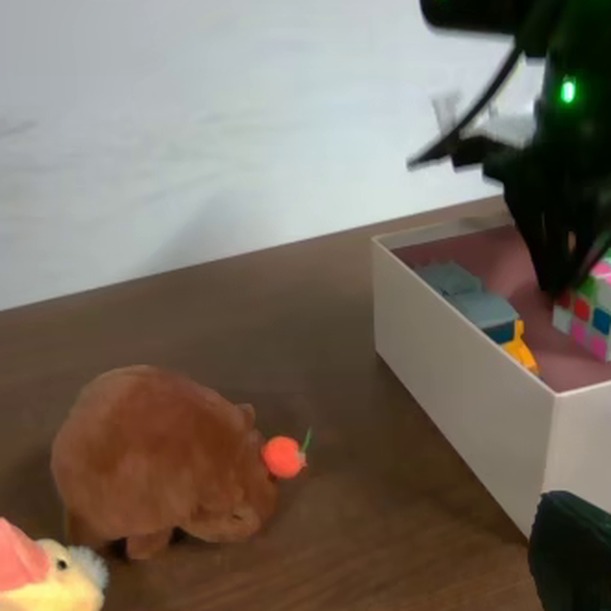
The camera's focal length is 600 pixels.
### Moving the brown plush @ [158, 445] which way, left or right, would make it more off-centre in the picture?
left

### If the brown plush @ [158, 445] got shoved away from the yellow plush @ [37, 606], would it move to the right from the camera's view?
yes

